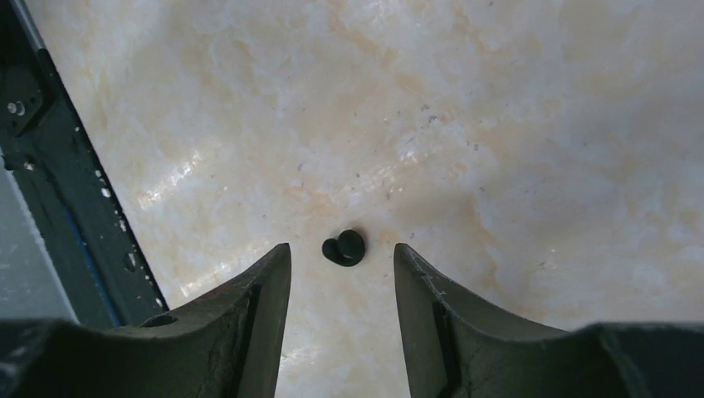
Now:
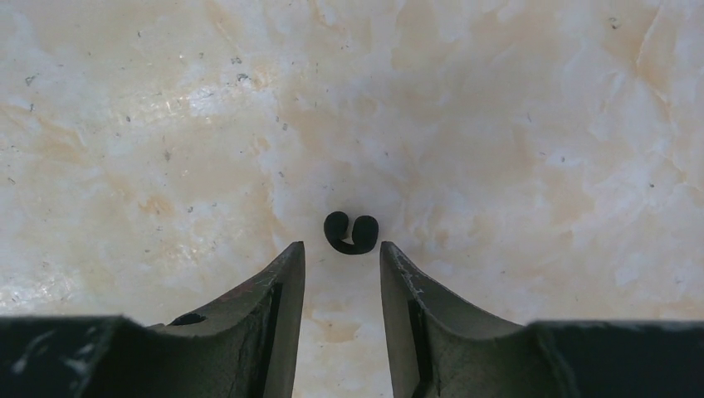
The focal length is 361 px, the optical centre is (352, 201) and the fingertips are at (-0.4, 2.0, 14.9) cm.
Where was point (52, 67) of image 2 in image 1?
[310, 155]
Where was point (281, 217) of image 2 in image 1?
[490, 228]
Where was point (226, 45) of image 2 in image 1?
[415, 99]
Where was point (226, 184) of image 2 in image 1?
[436, 208]
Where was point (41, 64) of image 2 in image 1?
[304, 155]
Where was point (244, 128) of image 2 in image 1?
[442, 158]
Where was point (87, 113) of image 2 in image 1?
[333, 179]
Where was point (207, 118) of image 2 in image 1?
[412, 159]
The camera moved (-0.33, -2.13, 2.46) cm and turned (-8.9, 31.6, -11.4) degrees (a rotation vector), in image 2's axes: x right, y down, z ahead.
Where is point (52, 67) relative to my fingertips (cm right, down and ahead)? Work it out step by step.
Match in image 1: (310, 155)
Lens distortion: small, but the shift is too small to rely on once the turn is undone
Depth ~ 15.1 cm
Right of the camera ~ -12.7 cm
Down from the camera ~ -5.7 cm
From the fingertips = (right, down, depth) - fingertips = (-12.7, -5.7, 15.1) - (-0.4, 2.0, 14.9) = (-12.3, -7.7, 0.2) cm
Would the fingertips close on that exact spot? no
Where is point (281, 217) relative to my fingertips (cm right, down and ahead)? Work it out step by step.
Match in image 1: (490, 228)
Lens distortion: small
With the camera's turn undone = (490, 228) rotated by (8.9, -31.6, 11.4) degrees = (283, 177)
Shift in y = 177 - 217 = -40 px
Pixels from centre = 177 - 201 = -24 px
Depth = (focal length * move down - pixels from centre * move ahead) / shift = (361 * (-2.13) - (-24) * 2.46) / (-40) = (-768.93 - (-59.04)) / (-40) = -709.89 / (-40) = 17.7 cm
Right of the camera = (x - centre x) * depth / focal length = (281 - 352) * 17.7 / 361 = -3.5 cm
Down from the camera = (y - centre y) * depth / focal length = (217 - 201) * 17.7 / 361 = 0.8 cm
From the fingertips = (right, down, depth) - fingertips = (-3.5, 0.8, 17.7) - (-0.4, 2.0, 14.9) = (-3.1, -1.2, 2.8) cm
Would the fingertips close on that exact spot? no
